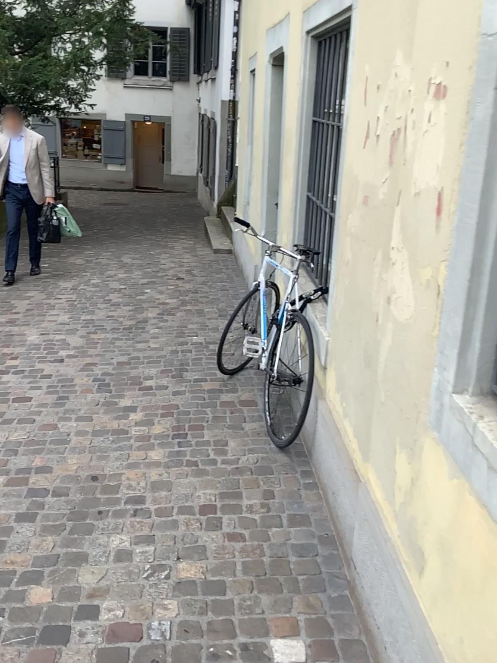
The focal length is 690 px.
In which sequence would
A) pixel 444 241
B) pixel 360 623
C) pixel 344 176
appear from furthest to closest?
pixel 344 176 → pixel 360 623 → pixel 444 241

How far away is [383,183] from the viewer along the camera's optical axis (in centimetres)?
211

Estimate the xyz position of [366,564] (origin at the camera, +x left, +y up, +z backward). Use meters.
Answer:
(-0.36, -0.71, -2.15)

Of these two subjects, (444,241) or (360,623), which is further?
(360,623)

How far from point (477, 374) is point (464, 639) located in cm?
55

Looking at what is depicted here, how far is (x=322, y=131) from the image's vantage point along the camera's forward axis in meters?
3.80

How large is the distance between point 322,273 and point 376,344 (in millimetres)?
1665

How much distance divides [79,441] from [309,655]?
1748mm

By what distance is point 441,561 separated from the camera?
1.57 m

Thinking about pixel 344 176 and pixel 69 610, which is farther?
pixel 344 176

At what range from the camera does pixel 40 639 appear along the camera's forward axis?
215cm

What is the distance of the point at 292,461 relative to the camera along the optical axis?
3335 mm

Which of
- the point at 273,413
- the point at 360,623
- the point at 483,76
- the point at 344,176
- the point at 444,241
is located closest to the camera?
the point at 483,76

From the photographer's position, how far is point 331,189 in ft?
12.1

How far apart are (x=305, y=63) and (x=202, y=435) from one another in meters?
2.23

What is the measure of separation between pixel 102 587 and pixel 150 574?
0.56 feet

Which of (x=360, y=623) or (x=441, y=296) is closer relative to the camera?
(x=441, y=296)

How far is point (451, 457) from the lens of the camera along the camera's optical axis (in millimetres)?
1533

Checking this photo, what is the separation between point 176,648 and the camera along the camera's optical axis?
2122 mm

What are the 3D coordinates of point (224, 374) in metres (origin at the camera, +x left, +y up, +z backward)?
(0.15, -0.27, -4.44)

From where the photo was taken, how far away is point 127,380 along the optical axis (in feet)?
14.2

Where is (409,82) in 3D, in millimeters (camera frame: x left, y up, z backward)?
(-433, 670, -1827)

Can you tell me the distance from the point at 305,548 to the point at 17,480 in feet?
4.35
